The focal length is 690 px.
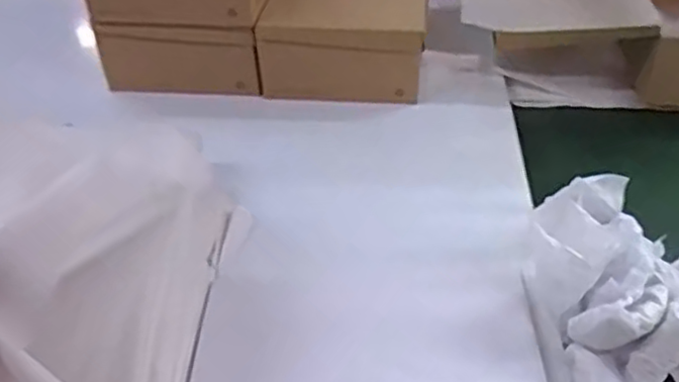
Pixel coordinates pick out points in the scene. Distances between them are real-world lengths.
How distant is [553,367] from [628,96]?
636 mm

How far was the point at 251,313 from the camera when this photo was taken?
767mm

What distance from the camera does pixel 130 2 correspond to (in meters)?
1.100

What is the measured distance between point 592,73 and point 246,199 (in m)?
0.645

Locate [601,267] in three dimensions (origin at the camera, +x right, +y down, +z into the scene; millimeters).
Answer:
(270, 79, 695)

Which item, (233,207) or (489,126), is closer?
(233,207)

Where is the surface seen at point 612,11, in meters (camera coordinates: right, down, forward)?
(0.473, -0.312, 1.166)

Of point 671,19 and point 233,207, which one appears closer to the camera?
point 233,207

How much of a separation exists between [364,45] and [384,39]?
0.115ft

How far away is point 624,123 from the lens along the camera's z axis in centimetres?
115.2

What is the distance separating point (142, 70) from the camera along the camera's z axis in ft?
3.767

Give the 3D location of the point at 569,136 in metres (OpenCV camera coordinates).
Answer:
(0.391, -0.092, 1.150)

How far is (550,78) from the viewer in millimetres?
1177

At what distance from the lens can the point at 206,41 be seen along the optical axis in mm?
1104

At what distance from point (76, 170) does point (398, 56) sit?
2.052 feet

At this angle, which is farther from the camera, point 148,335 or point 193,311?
point 193,311

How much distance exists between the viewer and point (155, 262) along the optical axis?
2.346ft

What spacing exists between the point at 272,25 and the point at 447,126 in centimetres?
31.0

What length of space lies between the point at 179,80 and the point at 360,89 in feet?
0.966

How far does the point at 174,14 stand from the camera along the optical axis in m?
1.096

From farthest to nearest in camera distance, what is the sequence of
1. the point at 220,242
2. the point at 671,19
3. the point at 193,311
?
the point at 671,19
the point at 220,242
the point at 193,311

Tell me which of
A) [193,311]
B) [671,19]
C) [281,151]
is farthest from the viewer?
[671,19]

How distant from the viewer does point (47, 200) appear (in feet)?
1.681
